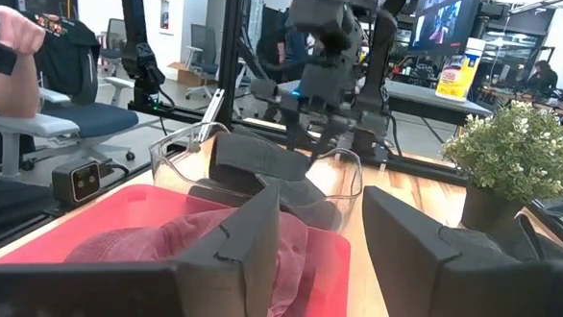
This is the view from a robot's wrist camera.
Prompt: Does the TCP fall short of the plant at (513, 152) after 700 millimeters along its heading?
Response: No.

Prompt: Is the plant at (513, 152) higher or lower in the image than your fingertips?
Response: Higher.

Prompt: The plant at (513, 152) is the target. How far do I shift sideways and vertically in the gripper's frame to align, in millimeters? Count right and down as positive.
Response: [302, 107]

